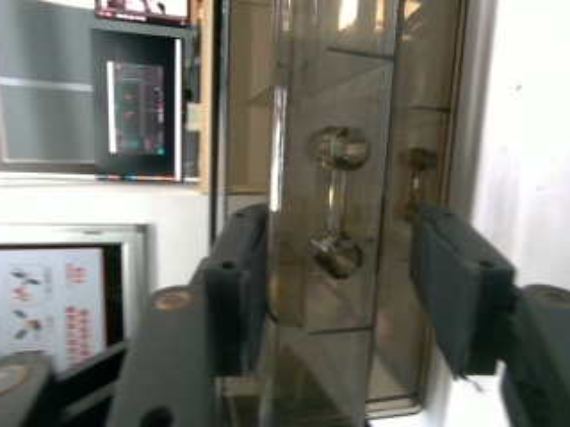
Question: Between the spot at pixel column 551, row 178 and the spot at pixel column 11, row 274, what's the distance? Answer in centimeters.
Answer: 149.9 centimeters

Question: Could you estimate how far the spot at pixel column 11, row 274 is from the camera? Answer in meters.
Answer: 1.256 meters

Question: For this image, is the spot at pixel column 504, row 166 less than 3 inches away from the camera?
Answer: No

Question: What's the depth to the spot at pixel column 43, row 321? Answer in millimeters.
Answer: 1299 millimeters

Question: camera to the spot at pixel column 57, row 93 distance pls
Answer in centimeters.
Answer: 164.4 centimeters

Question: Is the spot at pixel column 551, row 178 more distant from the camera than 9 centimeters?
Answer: Yes

